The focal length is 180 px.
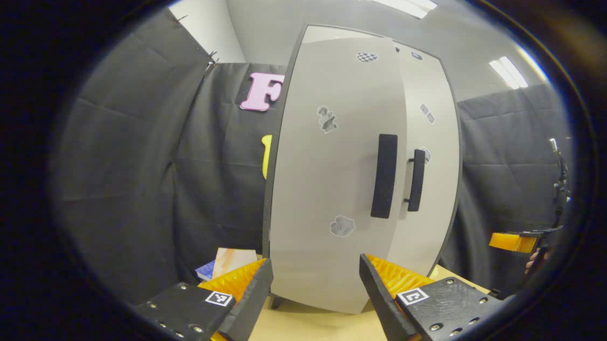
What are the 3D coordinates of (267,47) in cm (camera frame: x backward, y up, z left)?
(-224.2, 244.0, 66.9)

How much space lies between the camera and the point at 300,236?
14.28 inches

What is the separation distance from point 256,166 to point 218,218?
448 millimetres

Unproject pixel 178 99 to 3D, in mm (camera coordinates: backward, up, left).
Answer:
(-812, 530, 821)

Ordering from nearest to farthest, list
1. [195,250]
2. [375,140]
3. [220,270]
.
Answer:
[375,140] < [220,270] < [195,250]

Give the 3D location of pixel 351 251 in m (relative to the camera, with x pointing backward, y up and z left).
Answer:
(-0.311, -0.191, -0.097)

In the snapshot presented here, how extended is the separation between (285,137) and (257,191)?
724 millimetres

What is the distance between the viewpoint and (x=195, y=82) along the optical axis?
3.056 feet

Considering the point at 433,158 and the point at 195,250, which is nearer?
the point at 433,158

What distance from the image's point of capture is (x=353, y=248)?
308mm

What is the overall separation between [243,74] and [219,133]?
56.3 cm

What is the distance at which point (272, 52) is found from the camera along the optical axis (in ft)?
7.760

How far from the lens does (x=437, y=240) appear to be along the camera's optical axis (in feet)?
1.148

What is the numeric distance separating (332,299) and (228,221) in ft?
2.758

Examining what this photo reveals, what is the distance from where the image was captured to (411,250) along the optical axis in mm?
348

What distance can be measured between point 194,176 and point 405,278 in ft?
3.773

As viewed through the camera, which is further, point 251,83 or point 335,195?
point 251,83

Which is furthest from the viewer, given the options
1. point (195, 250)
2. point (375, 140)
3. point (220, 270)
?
point (195, 250)

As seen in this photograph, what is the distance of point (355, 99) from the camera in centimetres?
31.3

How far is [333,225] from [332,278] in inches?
6.49

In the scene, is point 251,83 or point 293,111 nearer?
point 293,111

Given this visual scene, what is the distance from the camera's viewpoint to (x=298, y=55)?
15.18 inches

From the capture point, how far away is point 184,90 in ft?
2.773
